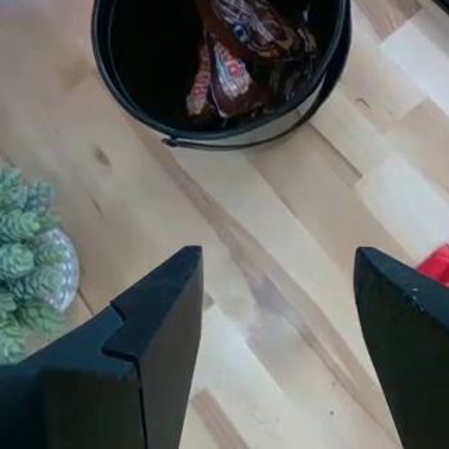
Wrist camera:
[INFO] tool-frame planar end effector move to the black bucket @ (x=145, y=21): Left 7.9 cm, up 5.8 cm
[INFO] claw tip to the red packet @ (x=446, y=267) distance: 23.7 cm
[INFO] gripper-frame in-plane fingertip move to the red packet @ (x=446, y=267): Right 12.5 cm, down 9.9 cm
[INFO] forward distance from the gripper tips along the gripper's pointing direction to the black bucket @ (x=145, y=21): 22.5 cm
